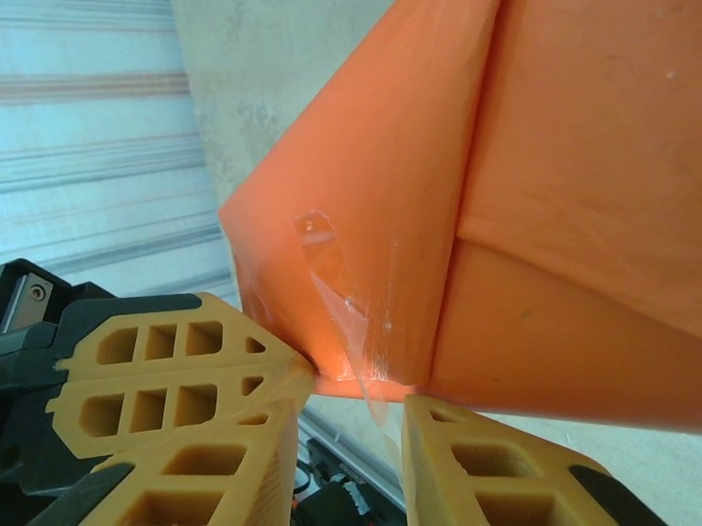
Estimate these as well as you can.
Question: What's the depth of the paper near (548, 219) in this frame? Report lengths in centimeters. Round it.
Answer: Roughly 5 centimeters.

Question: Does point (57, 213) sit beyond the 41 centimeters mark from the camera?
Answer: Yes.

Question: What's the range from the camera to point (102, 466)? Report lengths in centimeters. Round it.
Answer: Roughly 6 centimeters.

Question: Point (29, 458) closer than point (601, 41)?
Answer: No.

Question: In this picture, how far from the camera is point (162, 138)? Report lengths in centimeters. Round it.
Answer: Roughly 63 centimeters.

Question: distance from point (249, 466) to point (102, 466)? Report lengths in centimeters. Round it.
Answer: Roughly 2 centimeters.

Question: Please estimate how far the paper near (548, 219) lies from point (602, 29). Report lengths in centimeters. Round it.
Answer: Roughly 2 centimeters.

